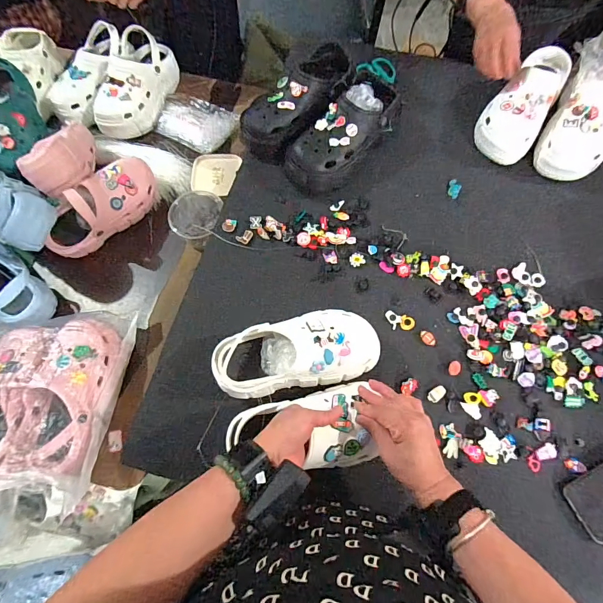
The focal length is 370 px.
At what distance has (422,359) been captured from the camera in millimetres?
606

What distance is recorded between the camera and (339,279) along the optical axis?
66.2cm

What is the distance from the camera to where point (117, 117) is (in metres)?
0.879

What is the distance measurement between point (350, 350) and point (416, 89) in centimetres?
67.2

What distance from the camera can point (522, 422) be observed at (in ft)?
1.853

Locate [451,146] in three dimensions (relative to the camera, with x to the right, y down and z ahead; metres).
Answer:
(0.305, -0.314, 0.751)

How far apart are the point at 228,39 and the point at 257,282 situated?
768mm

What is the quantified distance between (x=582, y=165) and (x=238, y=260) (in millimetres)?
642

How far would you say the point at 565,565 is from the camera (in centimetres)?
49.2

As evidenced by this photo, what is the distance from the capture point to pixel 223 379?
534 mm

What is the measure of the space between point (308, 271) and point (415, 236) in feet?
0.685

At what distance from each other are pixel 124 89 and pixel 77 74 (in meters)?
0.116

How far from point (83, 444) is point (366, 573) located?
522 mm

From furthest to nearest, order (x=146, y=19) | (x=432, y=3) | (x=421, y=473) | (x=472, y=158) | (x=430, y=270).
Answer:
(x=432, y=3) > (x=146, y=19) > (x=472, y=158) > (x=430, y=270) > (x=421, y=473)

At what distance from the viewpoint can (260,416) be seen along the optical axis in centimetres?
49.8

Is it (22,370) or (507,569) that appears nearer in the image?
(507,569)

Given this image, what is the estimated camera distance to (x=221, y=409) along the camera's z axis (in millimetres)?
566

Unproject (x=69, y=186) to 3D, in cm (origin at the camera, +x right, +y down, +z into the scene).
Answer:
(-44.7, -22.3, 73.3)

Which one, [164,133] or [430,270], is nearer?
[430,270]

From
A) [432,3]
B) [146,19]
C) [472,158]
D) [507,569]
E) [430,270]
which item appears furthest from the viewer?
[432,3]

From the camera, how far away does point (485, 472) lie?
543 millimetres

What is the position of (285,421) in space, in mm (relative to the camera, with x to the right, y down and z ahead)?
(-19, 145, 452)
